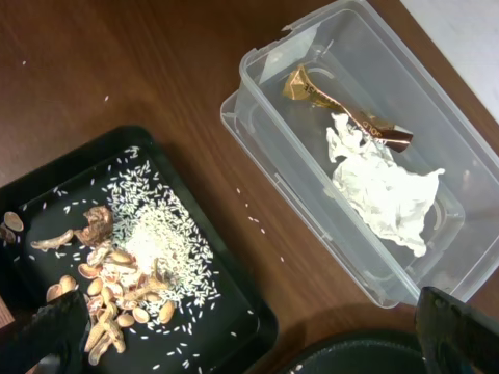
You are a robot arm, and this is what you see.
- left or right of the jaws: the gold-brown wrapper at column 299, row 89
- right
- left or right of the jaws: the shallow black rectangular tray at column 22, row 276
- left
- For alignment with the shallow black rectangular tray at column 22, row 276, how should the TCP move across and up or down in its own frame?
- left: 8.9in, then down: 5.9in
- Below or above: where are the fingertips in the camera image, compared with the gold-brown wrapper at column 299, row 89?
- below
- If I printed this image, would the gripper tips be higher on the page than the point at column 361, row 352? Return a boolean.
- true
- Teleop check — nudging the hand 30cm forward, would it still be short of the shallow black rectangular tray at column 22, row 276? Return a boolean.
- false
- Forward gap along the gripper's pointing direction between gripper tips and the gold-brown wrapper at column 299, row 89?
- 14.4in
